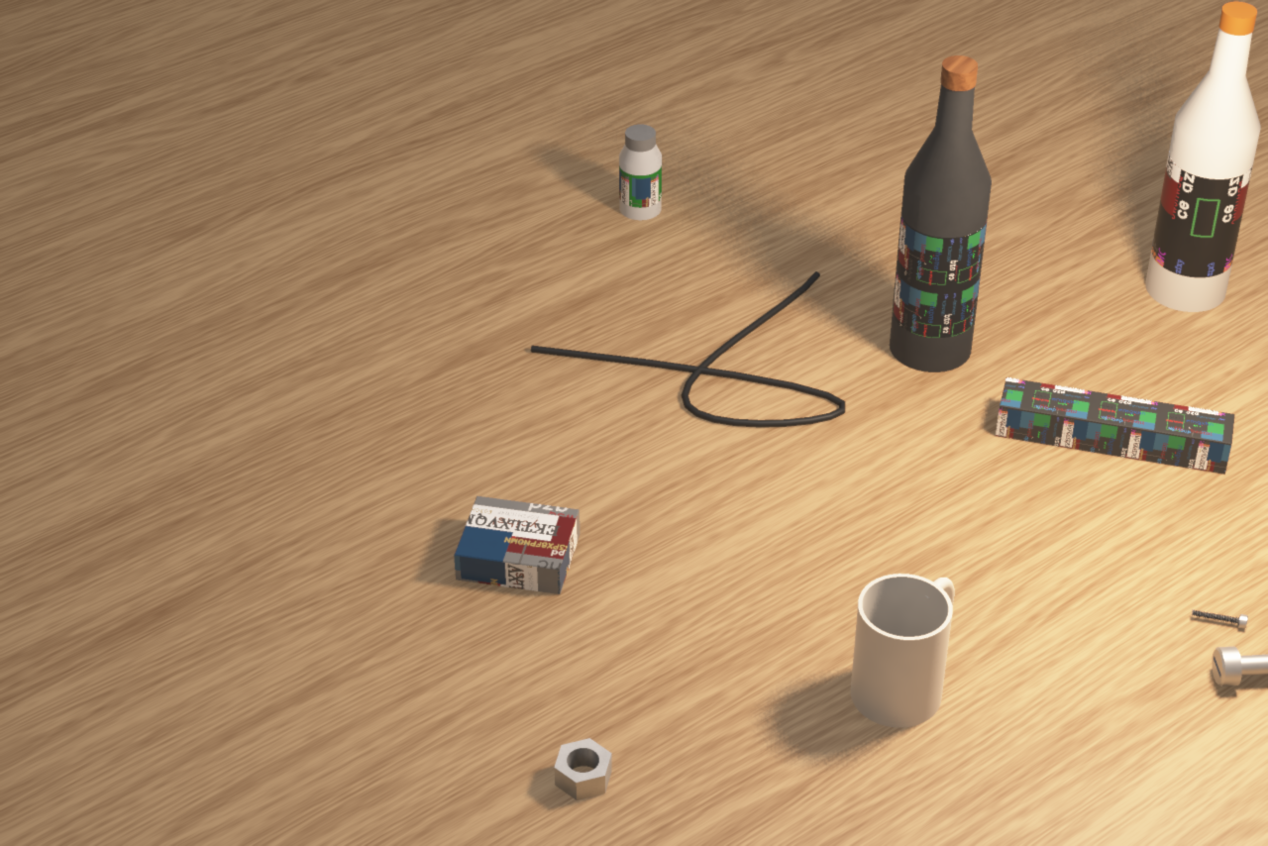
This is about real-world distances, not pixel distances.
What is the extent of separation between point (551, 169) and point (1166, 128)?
65.5 cm

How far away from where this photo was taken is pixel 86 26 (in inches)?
99.14

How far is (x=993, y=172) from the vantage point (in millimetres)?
2282

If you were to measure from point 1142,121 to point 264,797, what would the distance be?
4.070 feet

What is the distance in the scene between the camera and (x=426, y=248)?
2.181 m

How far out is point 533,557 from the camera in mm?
1797

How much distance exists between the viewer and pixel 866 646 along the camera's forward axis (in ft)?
5.440

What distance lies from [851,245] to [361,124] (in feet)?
1.813

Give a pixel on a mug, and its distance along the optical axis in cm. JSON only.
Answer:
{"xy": [898, 664], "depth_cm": 164.8}

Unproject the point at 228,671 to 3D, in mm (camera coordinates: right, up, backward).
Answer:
(-319, -195, -1740)

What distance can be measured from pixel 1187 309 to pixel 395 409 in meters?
0.752

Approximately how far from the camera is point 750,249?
217.8cm

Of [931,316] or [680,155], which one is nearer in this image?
[931,316]

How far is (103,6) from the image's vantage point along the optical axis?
2.553 m

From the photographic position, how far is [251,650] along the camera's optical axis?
1.757m

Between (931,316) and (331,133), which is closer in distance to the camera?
(931,316)

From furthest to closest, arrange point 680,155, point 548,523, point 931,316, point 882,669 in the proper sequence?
point 680,155
point 931,316
point 548,523
point 882,669

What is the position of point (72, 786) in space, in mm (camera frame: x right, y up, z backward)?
(-418, -271, -1649)
